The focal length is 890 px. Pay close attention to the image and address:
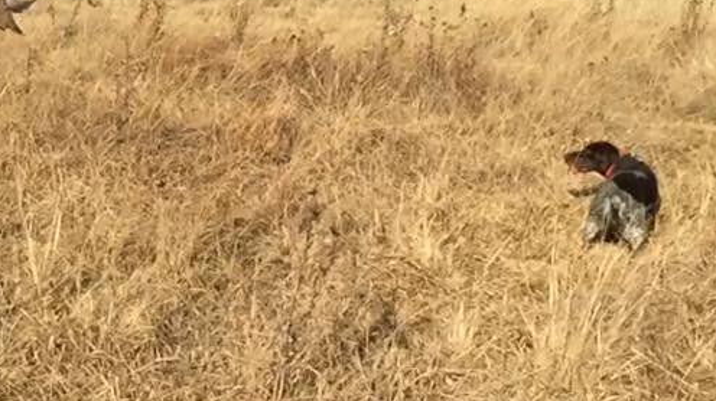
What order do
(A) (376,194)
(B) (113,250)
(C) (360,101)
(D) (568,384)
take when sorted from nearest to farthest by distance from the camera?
1. (D) (568,384)
2. (B) (113,250)
3. (A) (376,194)
4. (C) (360,101)

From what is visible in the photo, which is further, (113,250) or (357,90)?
(357,90)

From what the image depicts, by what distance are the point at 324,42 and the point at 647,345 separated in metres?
4.73

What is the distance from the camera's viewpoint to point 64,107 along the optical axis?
193 inches

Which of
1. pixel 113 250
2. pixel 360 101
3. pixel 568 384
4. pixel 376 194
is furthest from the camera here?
pixel 360 101

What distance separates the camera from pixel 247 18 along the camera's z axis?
720cm

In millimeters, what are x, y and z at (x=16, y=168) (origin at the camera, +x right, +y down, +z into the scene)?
(-1578, -149, 4021)

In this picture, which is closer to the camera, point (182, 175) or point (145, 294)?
point (145, 294)

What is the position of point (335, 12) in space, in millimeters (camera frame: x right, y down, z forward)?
(-233, -1919, 9031)

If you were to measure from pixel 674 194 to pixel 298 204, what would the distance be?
1.89 m

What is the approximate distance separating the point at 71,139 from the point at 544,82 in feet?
10.8

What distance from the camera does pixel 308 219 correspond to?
154 inches

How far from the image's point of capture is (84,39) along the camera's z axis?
6558 mm

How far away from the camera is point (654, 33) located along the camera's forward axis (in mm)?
8154

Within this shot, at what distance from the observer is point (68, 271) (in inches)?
127

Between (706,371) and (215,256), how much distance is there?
5.96ft

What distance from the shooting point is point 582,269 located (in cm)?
355

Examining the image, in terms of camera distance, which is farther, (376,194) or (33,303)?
(376,194)

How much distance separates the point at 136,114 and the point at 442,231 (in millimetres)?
2016

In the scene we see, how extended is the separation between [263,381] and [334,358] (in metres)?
0.29

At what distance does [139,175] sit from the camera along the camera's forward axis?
4162mm

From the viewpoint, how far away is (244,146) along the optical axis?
4655 mm

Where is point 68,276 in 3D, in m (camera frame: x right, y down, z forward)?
(-1.06, 0.28, 3.22)
